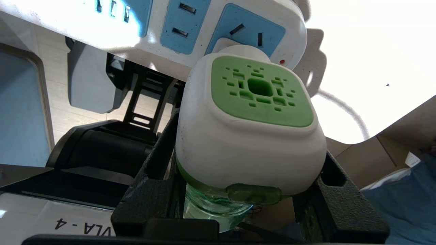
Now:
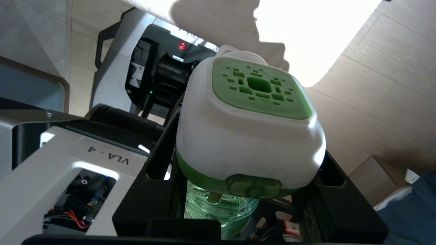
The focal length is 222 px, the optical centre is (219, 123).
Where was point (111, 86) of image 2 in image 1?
[90, 71]
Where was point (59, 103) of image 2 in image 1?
[33, 82]
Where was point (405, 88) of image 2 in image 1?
hidden
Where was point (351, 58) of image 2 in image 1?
hidden
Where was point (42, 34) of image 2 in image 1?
out of view
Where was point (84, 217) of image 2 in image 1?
out of view
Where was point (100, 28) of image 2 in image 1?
out of view
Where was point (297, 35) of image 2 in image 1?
[347, 96]
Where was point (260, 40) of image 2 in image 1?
hidden
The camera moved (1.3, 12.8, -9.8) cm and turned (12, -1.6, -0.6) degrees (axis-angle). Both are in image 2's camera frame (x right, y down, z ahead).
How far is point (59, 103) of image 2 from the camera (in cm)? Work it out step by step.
Same point in image 1: (33, 82)
Lens distortion: small
Without the rotation = (33, 82) rotated by (-12, 1.6, 0.6) degrees = (46, 128)
Disparity in y = 128 − 103 = 25 px
Pixels from centre = 128 − 123 = 5 px
Depth = (focal length × move down − pixels from centre × move ahead) ÷ disparity = (222 × 12.8 − 5 × (-9.8)) ÷ 25 = (2841.6 − (-49)) ÷ 25 = 2890.6 ÷ 25 = 115.6 cm
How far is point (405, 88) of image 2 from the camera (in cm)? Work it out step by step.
Same point in image 1: hidden, so can't triangulate
Depth ≈ 108.8 cm
